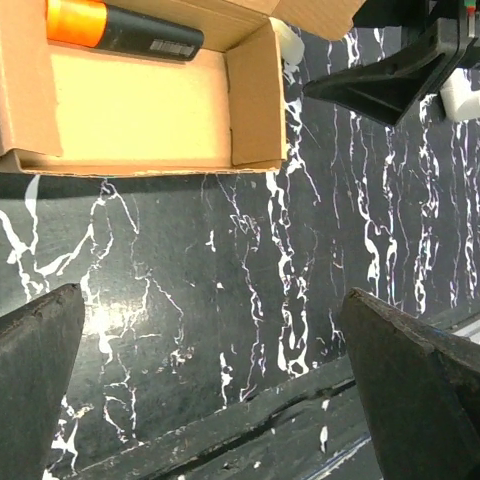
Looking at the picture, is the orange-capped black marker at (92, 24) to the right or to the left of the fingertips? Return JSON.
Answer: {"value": "left"}
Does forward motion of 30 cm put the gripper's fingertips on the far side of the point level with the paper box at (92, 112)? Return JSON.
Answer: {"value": true}
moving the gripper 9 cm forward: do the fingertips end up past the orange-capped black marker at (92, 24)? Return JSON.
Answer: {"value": false}
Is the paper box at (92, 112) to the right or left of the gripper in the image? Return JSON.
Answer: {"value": "left"}
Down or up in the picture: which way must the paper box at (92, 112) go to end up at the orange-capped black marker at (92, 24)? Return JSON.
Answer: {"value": "up"}
